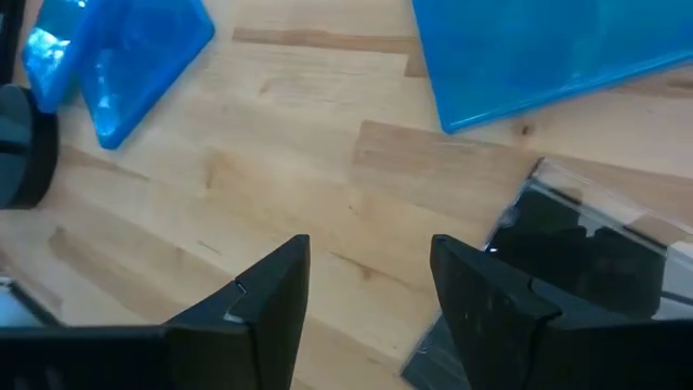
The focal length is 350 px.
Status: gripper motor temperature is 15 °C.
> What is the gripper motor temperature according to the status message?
The gripper motor temperature is 15 °C.
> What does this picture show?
A black two-fingered gripper is over a light wooden surface with shiny blue items, a clear and dark flat case, and a round dark object at the left edge.
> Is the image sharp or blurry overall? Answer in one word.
Blurry
> Which of the spot at pixel column 141, row 94 and the spot at pixel column 454, row 137 is at the greater distance from the camera?
the spot at pixel column 141, row 94
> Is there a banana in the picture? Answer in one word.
No
> Where along the depth axis is the spot at pixel column 343, row 238, counting from the camera?
about 231 mm
> the depth at the dark jewel case near column 574, row 255?
about 171 mm
